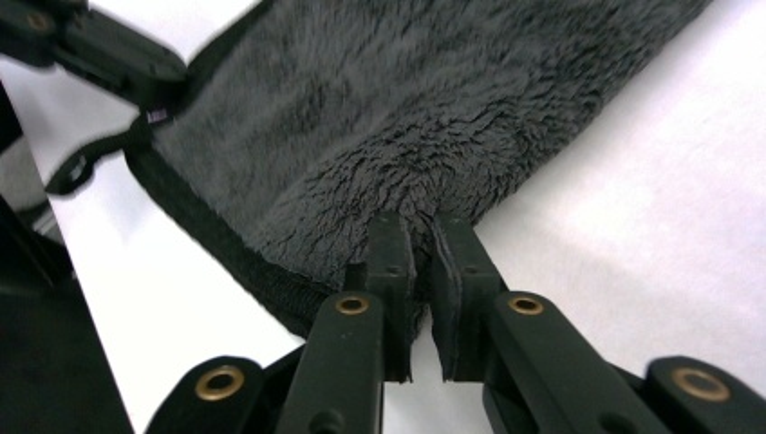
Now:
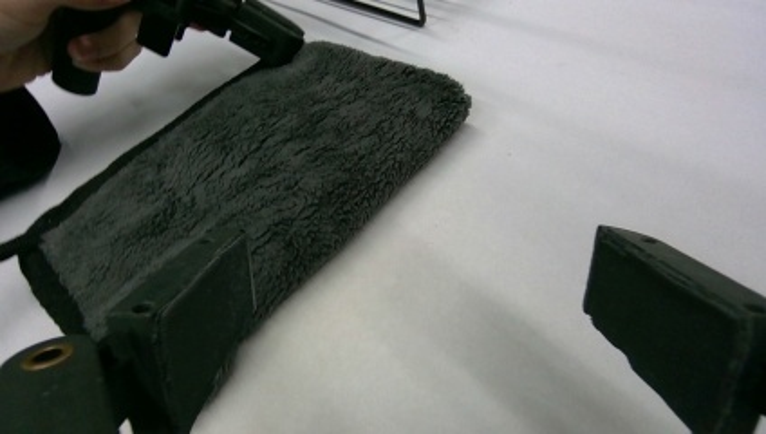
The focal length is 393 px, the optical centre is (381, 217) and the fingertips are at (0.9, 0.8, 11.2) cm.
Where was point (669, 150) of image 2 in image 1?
out of view
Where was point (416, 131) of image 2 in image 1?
out of view
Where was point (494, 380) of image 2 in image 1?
out of view
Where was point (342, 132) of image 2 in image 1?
out of view
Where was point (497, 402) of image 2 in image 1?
out of view
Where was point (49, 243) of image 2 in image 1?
[166, 143]
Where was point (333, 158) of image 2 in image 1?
[557, 18]
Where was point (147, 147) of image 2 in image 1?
[259, 17]
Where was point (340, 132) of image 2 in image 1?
out of view
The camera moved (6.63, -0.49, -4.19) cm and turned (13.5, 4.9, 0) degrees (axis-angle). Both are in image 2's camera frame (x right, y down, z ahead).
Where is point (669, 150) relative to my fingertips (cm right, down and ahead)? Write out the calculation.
In image 1: out of view, so can't triangulate
Depth by eye: about 16.9 cm
Right of the camera = (x - centre x) * depth / focal length = (669 - 381) * 16.9 / 393 = 12.4 cm
Down from the camera = (y - centre y) * depth / focal length = (150 - 217) * 16.9 / 393 = -2.9 cm
Offset = (right, down, depth) - fingertips = (12.4, -2.9, 16.9) - (0.9, 0.8, 11.2) = (11.5, -3.7, 5.7) cm
If I closed now, would that point be between the fingertips? no
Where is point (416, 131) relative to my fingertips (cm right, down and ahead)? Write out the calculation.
In image 1: out of view, so can't triangulate
Depth by eye: about 18.6 cm
Right of the camera = (x - centre x) * depth / focal length = (416 - 381) * 18.6 / 393 = 1.7 cm
Down from the camera = (y - centre y) * depth / focal length = (131 - 217) * 18.6 / 393 = -4.1 cm
Offset = (right, down, depth) - fingertips = (1.7, -4.1, 18.6) - (0.9, 0.8, 11.2) = (0.8, -4.9, 7.4) cm
If I closed now, would that point be between the fingertips? no
